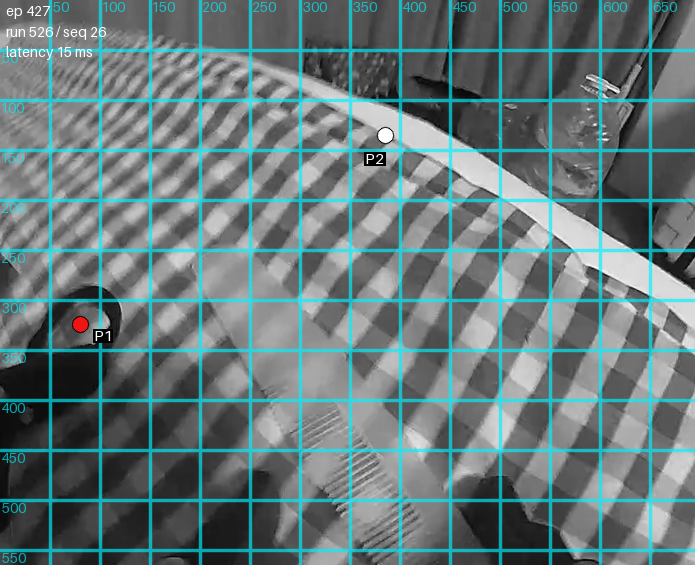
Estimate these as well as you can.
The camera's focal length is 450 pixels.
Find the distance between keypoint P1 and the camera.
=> 125 mm.
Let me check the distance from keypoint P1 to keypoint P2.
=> 133 mm.
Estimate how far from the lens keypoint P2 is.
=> 177 mm.
